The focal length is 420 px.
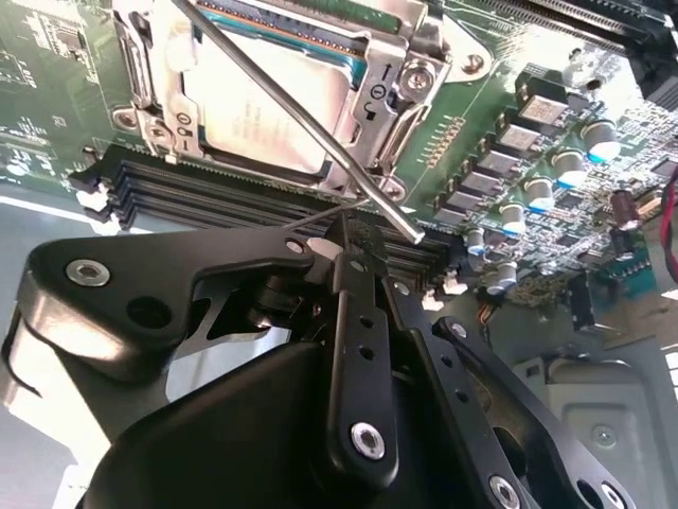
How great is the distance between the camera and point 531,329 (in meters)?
0.218

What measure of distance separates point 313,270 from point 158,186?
0.086 meters

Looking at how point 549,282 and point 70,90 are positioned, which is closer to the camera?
point 70,90

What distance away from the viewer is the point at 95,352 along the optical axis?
65 millimetres

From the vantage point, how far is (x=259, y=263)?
3.85 inches

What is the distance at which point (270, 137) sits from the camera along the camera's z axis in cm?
12.7

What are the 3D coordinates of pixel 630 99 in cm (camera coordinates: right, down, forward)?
(7.7, -4.1, 10.9)

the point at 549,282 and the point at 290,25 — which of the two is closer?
the point at 290,25

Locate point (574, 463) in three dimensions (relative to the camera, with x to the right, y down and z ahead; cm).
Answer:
(4.8, 4.3, 8.4)

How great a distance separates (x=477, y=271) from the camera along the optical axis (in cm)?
17.2

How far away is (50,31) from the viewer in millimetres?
114

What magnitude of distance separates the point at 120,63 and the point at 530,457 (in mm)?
147

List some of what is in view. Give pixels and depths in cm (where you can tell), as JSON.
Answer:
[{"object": "locking lever", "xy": [322, 139]}, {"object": "cpu", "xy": [254, 105], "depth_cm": 11.7}]

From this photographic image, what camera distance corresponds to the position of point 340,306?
0.093 metres

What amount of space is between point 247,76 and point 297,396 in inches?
3.22

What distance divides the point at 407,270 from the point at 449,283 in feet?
0.082

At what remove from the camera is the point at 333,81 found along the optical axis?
0.354 feet

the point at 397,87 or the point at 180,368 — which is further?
the point at 180,368
